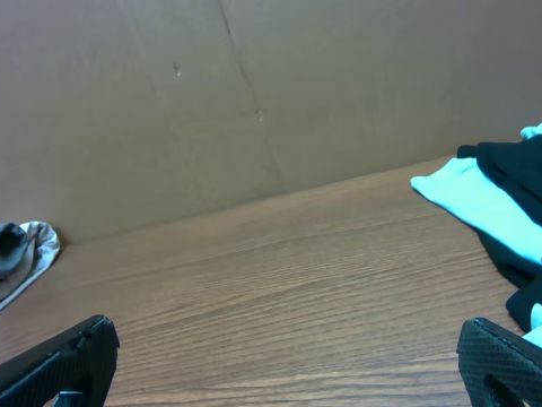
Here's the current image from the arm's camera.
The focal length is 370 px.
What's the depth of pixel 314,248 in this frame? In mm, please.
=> 470 mm
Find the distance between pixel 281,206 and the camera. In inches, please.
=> 24.1 in
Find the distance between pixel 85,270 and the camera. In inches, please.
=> 24.8 in
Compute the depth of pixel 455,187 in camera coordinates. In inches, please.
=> 18.7 in
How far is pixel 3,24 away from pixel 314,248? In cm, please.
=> 58.0 cm
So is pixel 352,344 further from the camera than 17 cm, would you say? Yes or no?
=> yes
